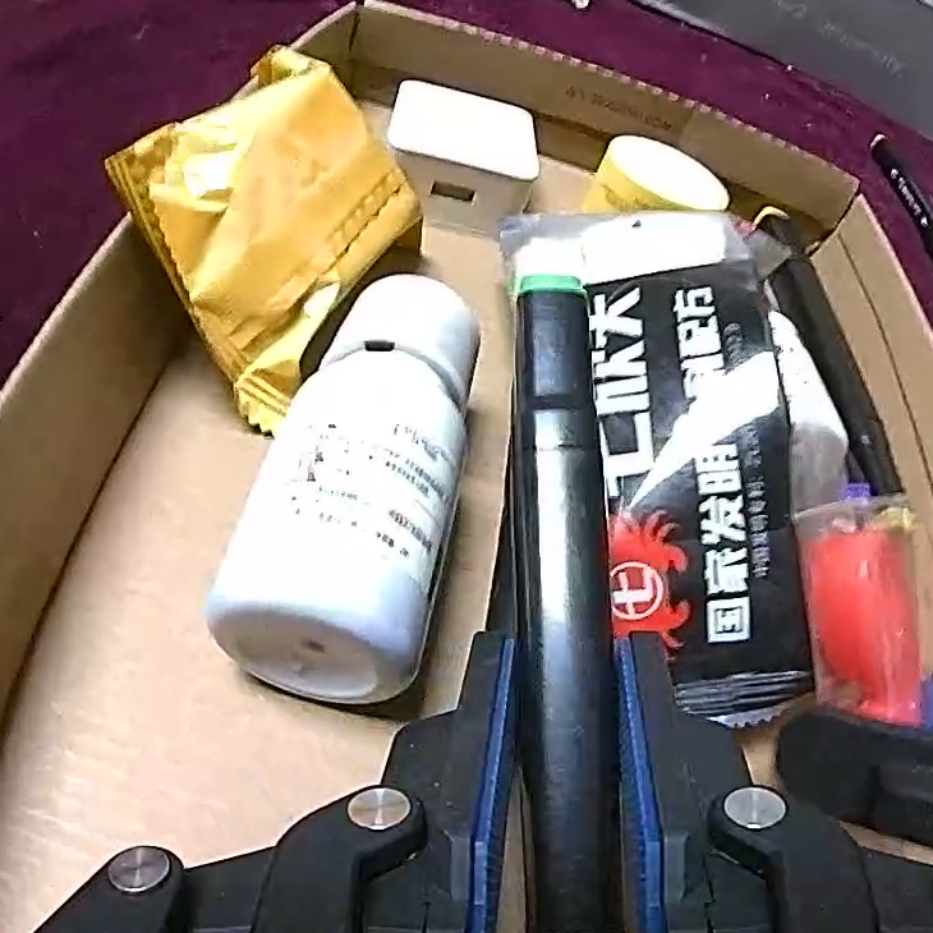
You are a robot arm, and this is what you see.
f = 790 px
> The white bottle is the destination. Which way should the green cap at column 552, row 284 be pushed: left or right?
left
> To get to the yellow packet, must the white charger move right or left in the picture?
left
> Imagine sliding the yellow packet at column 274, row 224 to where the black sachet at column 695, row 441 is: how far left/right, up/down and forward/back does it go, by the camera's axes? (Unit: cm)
7.9 cm to the right / 4.3 cm down / 0.6 cm back
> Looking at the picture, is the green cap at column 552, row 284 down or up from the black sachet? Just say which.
up
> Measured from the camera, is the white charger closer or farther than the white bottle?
farther
